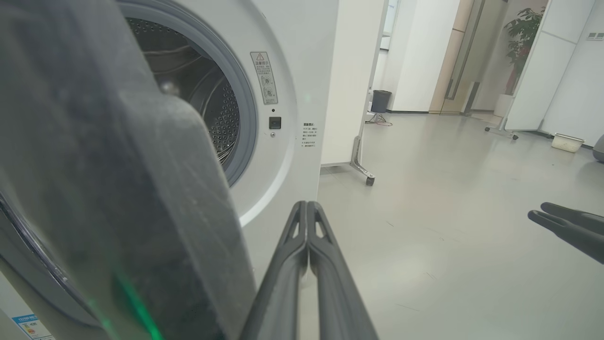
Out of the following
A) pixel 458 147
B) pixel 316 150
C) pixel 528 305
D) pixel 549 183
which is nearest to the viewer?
pixel 316 150

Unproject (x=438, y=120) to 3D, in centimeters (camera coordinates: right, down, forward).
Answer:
(204.9, -92.4, 343.8)

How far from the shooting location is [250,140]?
0.43 meters

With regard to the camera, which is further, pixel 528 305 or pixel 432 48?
pixel 432 48

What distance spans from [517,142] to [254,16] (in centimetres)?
354.0

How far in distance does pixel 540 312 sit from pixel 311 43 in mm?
979

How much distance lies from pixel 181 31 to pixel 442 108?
13.414 ft

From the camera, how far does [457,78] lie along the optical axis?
334.3cm

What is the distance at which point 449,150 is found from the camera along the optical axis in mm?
2063

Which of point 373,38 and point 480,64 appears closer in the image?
point 373,38

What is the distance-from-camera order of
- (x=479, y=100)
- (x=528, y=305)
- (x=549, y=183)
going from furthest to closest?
1. (x=479, y=100)
2. (x=549, y=183)
3. (x=528, y=305)

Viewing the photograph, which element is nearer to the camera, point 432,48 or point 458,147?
point 458,147

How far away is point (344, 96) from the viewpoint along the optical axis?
117.9 cm

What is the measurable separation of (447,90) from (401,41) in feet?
3.58

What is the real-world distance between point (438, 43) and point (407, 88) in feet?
2.16

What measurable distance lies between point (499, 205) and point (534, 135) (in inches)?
127.00

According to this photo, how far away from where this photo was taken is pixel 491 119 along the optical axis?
369.2cm

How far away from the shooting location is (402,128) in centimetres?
267.6

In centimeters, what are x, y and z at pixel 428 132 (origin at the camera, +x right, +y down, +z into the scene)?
(141.7, -54.6, 257.0)

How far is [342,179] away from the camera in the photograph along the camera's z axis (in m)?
1.35

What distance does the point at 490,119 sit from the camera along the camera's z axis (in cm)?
369.7

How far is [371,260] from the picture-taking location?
797mm

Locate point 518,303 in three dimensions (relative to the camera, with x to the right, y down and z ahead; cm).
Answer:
(66.7, 37.3, 68.2)
